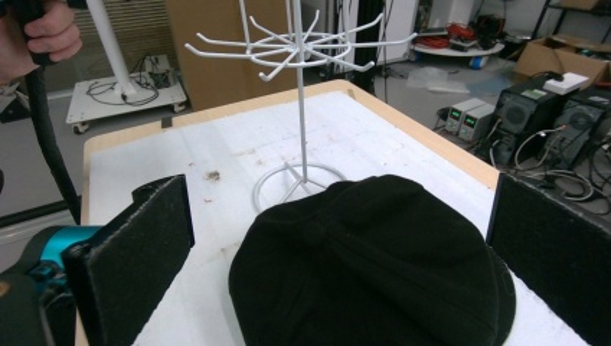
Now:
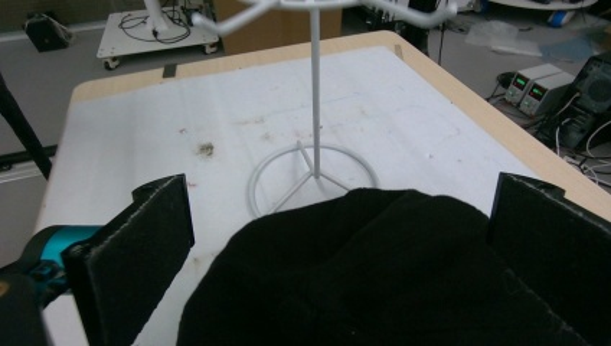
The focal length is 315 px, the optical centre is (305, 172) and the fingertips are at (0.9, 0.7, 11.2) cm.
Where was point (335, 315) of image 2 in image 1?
[336, 226]
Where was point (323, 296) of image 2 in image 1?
[328, 218]
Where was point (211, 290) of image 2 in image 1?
[253, 242]
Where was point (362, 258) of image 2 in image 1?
[346, 202]
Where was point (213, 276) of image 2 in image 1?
[254, 233]
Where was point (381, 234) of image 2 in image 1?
[355, 190]
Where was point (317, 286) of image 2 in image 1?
[324, 214]
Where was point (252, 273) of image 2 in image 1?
[281, 222]
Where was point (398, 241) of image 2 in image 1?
[366, 193]
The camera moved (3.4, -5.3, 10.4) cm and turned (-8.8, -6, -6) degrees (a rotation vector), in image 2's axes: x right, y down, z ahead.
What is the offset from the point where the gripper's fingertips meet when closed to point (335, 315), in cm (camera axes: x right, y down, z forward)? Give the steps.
In image 1: (336, 226)
Lens distortion: small
Without the rotation = (336, 226) rotated by (8.8, 6, 6) degrees = (366, 182)
Shift in y = 182 - 315 = -133 px
Pixels from centre = 182 - 172 = 10 px
Depth = (focal length × move down - pixels from centre × move ahead) / shift = (315 × (-5.3) - 10 × 10.4) / (-133) = (-1669.5 - 104) / (-133) = -1773.5 / (-133) = 13.3 cm
Right of the camera = (x - centre x) × depth / focal length = (335 - 305) × 13.3 / 315 = 1.3 cm
Down from the camera = (y - centre y) × depth / focal length = (315 - 172) × 13.3 / 315 = 6.0 cm
Offset = (right, down, depth) - fingertips = (1.3, 6.0, 13.3) - (0.9, 0.7, 11.2) = (0.4, 5.3, 2.1) cm
If I closed now, would that point be between the fingertips? no
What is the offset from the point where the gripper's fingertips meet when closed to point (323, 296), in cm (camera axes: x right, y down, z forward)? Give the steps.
In image 1: (328, 218)
Lens distortion: small
Without the rotation = (328, 218) rotated by (8.8, 6, 6) degrees = (359, 173)
Shift in y = 173 - 296 = -123 px
Pixels from centre = 173 - 172 = 1 px
Depth = (focal length × move down - pixels from centre × move ahead) / shift = (315 × (-5.3) - 1 × 10.4) / (-123) = (-1669.5 - 10.4) / (-123) = -1679.9 / (-123) = 13.7 cm
Right of the camera = (x - centre x) × depth / focal length = (323 - 305) × 13.7 / 315 = 0.8 cm
Down from the camera = (y - centre y) × depth / focal length = (296 - 172) × 13.7 / 315 = 5.4 cm
Offset = (right, down, depth) - fingertips = (0.8, 5.4, 13.7) - (0.9, 0.7, 11.2) = (-0.1, 4.7, 2.5) cm
If I closed now, would that point be between the fingertips? no
